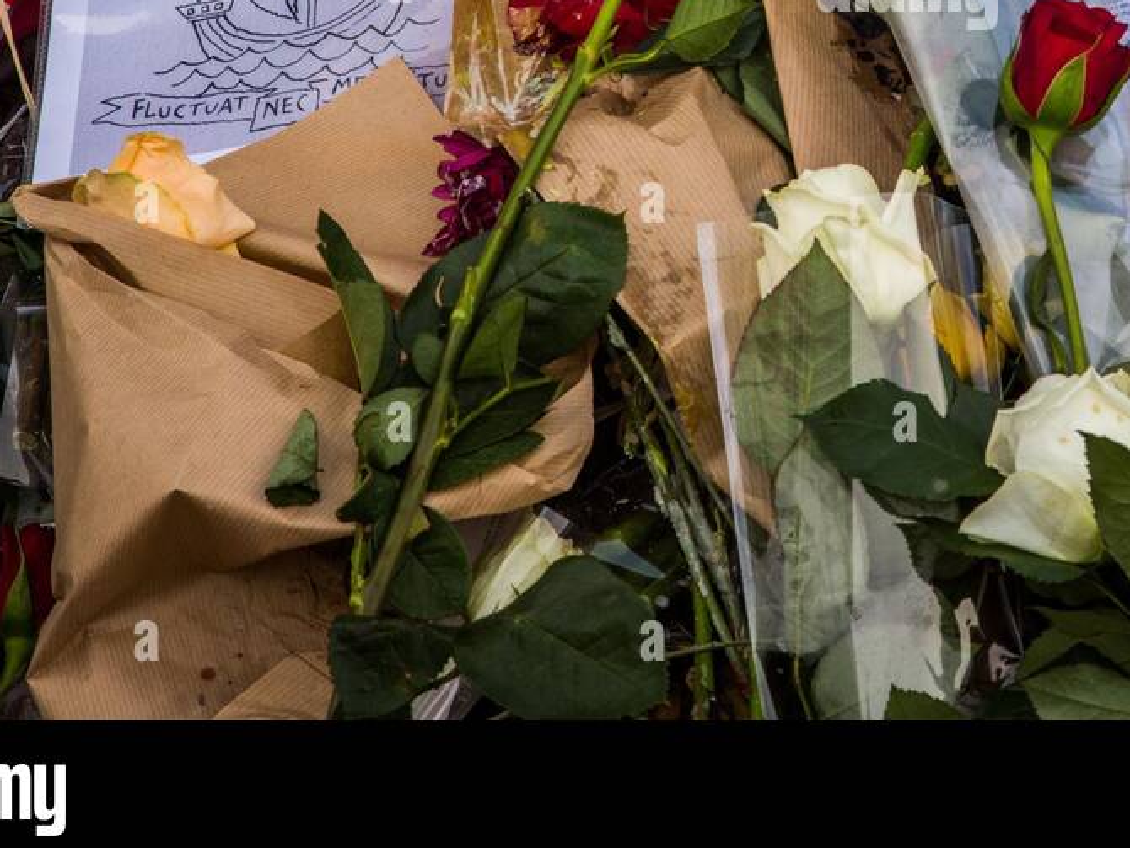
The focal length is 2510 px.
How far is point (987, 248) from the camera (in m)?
0.87
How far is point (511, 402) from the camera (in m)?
0.86
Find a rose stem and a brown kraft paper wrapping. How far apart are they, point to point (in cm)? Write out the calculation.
Rose stem: pixel (503, 233), depth ≈ 87.1 cm
Brown kraft paper wrapping: pixel (228, 415), depth ≈ 84.5 cm
Difference across the image ≈ 10.6 cm
Depth difference = 87.1 − 84.5 = 2.6 cm
Straight-line distance = √(difference across the image² + depth difference²) = √(10.6² + 2.6²) = 10.9 cm
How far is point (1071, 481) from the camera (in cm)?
77.7
